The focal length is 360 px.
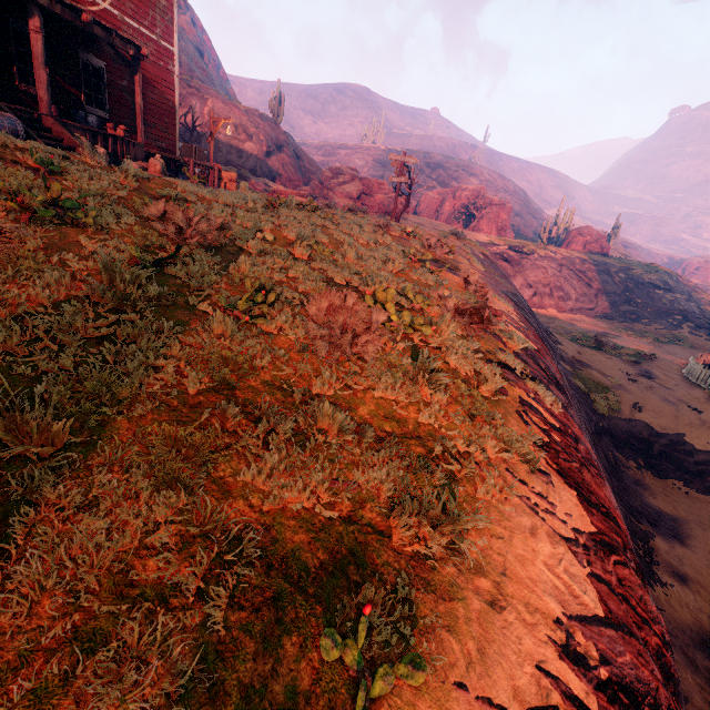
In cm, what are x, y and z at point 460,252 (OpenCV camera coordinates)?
(482, -467, 1616)

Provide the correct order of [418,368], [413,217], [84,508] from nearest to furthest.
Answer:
[84,508]
[418,368]
[413,217]

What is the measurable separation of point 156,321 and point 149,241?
216 cm

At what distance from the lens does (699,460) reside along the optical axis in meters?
13.0

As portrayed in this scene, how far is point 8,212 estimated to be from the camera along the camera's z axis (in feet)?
14.8

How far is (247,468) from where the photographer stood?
9.05 ft

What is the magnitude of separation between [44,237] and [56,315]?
68.4 inches

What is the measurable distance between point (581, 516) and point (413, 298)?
165 inches

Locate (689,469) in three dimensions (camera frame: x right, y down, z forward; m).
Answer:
(12.20, 4.19, 12.95)

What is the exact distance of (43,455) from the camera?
7.29 feet

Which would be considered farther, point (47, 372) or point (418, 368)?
point (418, 368)

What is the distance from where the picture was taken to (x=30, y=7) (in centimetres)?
888

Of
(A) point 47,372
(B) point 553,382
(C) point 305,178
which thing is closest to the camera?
(A) point 47,372

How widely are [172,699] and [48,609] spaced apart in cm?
70

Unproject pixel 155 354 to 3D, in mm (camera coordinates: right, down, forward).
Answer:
(-1935, -5, 3449)

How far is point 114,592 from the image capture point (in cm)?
184

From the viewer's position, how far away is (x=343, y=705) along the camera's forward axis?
1.84m

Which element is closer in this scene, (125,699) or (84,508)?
(125,699)

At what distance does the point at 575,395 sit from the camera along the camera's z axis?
13711mm

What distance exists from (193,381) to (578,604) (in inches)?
148

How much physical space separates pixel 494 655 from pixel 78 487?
2.85 m

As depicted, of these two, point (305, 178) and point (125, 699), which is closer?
point (125, 699)

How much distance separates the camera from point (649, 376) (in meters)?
18.2
